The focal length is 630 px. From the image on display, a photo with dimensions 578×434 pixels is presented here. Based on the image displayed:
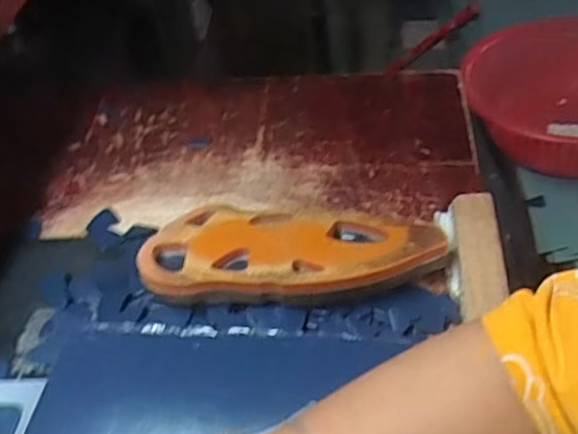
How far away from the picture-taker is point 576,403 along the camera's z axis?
0.255 metres

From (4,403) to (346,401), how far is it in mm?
250

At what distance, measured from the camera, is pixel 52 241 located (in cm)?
59.9

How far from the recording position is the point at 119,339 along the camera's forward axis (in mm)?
446

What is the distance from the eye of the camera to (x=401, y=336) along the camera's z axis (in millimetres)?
470

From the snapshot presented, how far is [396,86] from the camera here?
2.373ft

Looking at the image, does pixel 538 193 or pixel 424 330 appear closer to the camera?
pixel 424 330

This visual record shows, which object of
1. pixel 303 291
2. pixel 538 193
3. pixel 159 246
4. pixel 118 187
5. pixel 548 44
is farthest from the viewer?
pixel 548 44

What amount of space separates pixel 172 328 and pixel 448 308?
20.8 cm

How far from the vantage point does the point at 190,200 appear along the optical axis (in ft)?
2.038

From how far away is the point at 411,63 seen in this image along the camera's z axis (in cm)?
151.5

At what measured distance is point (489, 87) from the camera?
104.8 centimetres

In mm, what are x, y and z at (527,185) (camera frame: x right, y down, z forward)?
(362, -49, 937)

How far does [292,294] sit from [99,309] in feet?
0.513

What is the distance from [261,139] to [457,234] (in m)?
0.246

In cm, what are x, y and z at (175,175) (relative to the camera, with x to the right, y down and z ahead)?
(-10.9, -3.9, 65.2)

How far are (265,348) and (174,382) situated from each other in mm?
63

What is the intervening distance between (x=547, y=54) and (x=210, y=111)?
0.634m

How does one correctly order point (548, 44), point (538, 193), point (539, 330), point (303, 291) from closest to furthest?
point (539, 330)
point (303, 291)
point (538, 193)
point (548, 44)

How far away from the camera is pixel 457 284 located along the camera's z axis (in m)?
0.504

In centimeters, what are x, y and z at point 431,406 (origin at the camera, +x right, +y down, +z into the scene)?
(6.4, 8.4, 27.0)

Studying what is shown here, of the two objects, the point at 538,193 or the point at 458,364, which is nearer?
the point at 458,364

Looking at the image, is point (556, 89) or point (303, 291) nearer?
point (303, 291)
